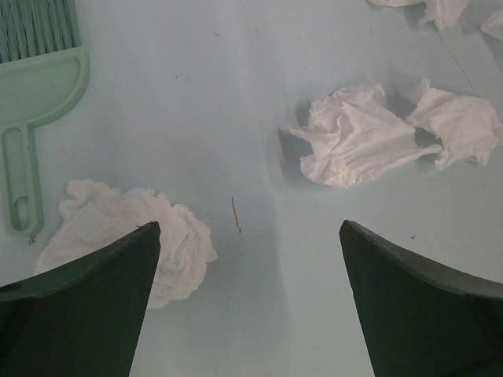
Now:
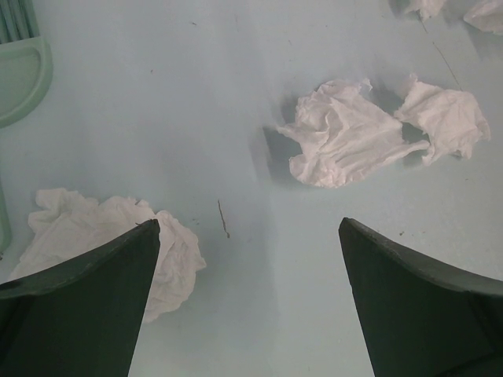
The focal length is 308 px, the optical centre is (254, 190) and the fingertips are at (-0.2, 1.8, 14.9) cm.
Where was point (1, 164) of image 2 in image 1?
[40, 157]
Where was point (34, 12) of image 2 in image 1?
[78, 25]
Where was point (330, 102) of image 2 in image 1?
[342, 105]
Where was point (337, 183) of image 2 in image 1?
[347, 183]
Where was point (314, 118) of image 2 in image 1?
[326, 121]
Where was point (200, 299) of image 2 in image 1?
[211, 291]
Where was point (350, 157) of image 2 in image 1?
[361, 159]
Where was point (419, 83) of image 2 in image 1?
[431, 89]
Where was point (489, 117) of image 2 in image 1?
out of view
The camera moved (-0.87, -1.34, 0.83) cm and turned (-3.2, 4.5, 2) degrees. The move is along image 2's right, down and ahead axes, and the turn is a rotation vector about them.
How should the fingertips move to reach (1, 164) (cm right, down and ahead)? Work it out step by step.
In image 1: (40, 157)
Lens distortion: small
Without the rotation = (40, 157) rotated by (3.2, -4.5, -2) degrees = (-1, 145)
Disparity in y = 145 − 164 = -19 px
Pixels from centre = 145 − 190 = -45 px
Depth = (focal length × move down − pixels from centre × move ahead) ÷ disparity = (308 × (-1.34) − (-45) × 0.83) ÷ (-19) = (-412.72 − (-37.35)) ÷ (-19) = -375.37 ÷ (-19) = 19.8 cm
Right of the camera = (x − centre x) × depth ÷ focal length = (1 − 254) × 19.8 ÷ 308 = -16.3 cm
Down from the camera = (y − centre y) × depth ÷ focal length = (164 − 190) × 19.8 ÷ 308 = -1.7 cm
Offset = (right, down, depth) − fingertips = (-16.3, -1.7, 19.8) − (-0.2, 1.8, 14.9) = (-16.1, -3.5, 4.9) cm
Is that point where the fingertips would close? no
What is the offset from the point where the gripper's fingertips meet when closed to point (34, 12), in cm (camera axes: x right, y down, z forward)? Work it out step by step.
In image 1: (78, 25)
Lens distortion: small, but the shift is too small to rely on once the turn is undone
Estimated depth ≈ 20.9 cm
Right of the camera ≈ -15.1 cm
Down from the camera ≈ -12.2 cm
Offset = (right, down, depth) − fingertips = (-15.1, -12.2, 20.9) − (-0.2, 1.8, 14.9) = (-14.9, -14.0, 6.0) cm
Is that point where the fingertips would close? no
